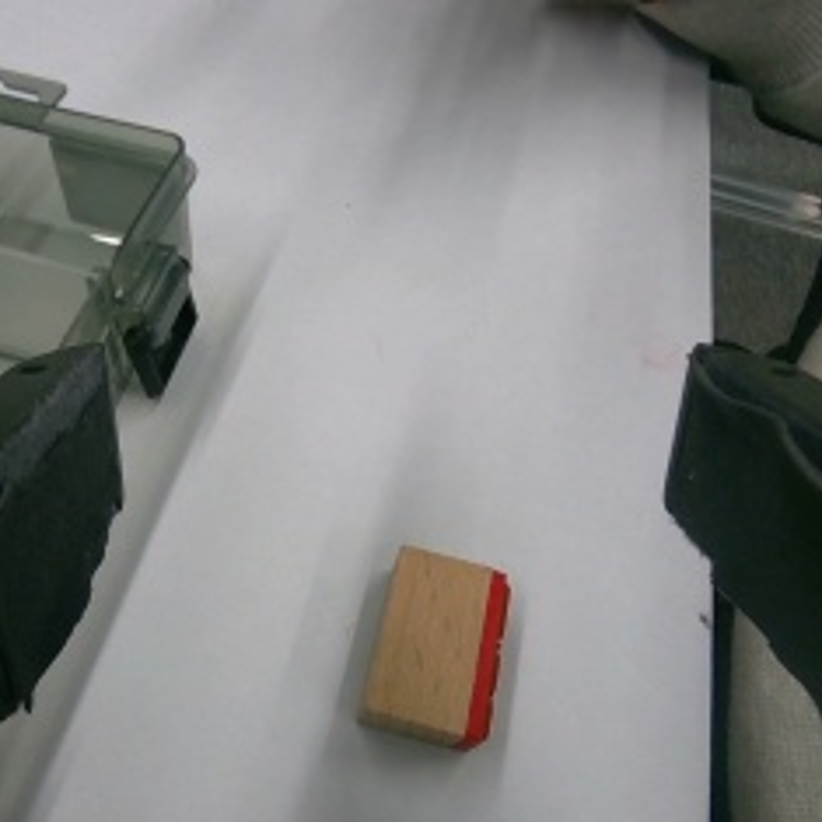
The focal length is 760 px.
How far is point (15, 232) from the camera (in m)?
0.223
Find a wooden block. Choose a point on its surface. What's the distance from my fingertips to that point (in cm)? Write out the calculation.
Where the fingertips would meet: pixel (410, 433), depth ~ 11.2 cm
Wooden block: pixel (435, 645), depth ~ 15.3 cm
Ahead = object depth - fingertip depth = 15.3 - 11.2 = 4.1 cm
Right of the fingertips ~ 0.9 cm
Down from the fingertips ~ 4.3 cm
Total distance = sqrt(ahead**2 + right**2 + down**2) = sqrt(4.1**2 + 0.9**2 + 4.3**2) = 6.0 cm
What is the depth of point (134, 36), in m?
0.283
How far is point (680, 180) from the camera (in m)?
0.263
